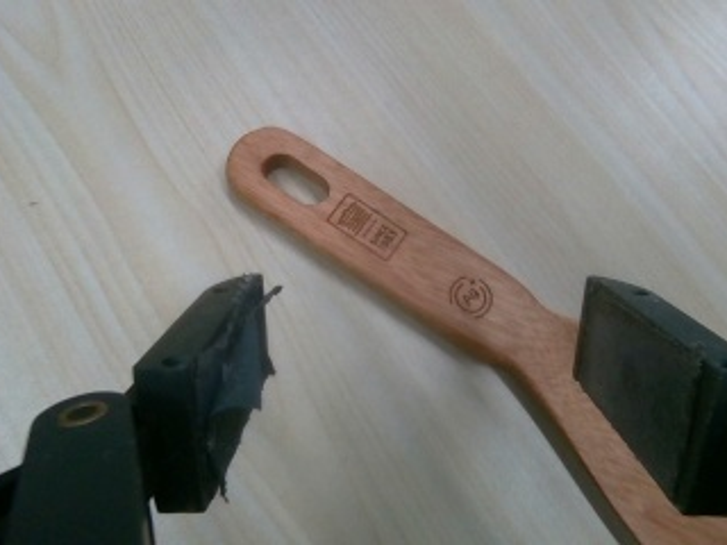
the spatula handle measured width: 2.4 centimetres
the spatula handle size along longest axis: 10.0 centimetres
